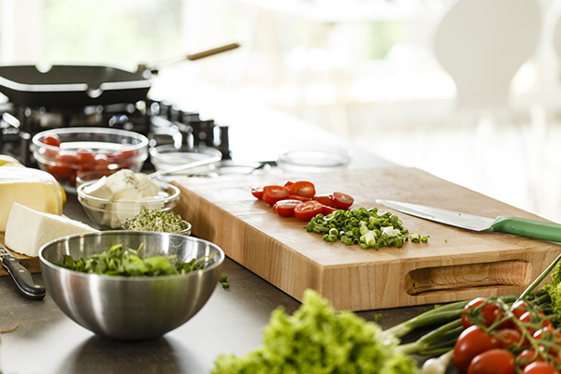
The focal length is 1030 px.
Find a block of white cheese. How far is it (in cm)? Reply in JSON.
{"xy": [37, 229], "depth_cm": 101.7}
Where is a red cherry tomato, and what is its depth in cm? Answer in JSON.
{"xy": [483, 311], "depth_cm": 85.1}
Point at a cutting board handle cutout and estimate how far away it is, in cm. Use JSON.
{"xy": [468, 276], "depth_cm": 102.6}
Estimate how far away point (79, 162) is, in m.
1.285
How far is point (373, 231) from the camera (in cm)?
101.1
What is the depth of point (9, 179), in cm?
110.7
